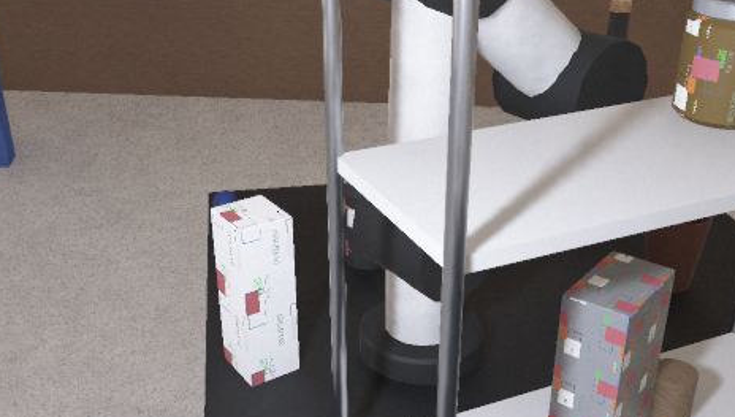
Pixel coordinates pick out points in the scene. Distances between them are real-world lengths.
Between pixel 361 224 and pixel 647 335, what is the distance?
0.318m

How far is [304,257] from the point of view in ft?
3.975

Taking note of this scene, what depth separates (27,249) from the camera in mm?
2678

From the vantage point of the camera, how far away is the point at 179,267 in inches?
101.27

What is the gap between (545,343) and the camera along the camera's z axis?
1.018 metres

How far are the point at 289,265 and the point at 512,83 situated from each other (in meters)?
0.305

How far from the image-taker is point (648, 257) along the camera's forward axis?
1123mm

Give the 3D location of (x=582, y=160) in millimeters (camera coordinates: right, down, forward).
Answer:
(168, -37, 681)

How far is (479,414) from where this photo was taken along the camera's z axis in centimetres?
87.7

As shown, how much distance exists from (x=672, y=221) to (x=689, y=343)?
1.537 feet

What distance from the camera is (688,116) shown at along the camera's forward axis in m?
0.753

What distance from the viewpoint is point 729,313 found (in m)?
1.078

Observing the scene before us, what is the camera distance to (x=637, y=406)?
2.701 feet

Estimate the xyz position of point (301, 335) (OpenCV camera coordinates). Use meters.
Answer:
(-0.080, 0.155, 1.032)

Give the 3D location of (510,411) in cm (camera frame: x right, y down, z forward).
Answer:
(14.8, 21.0, 88.2)
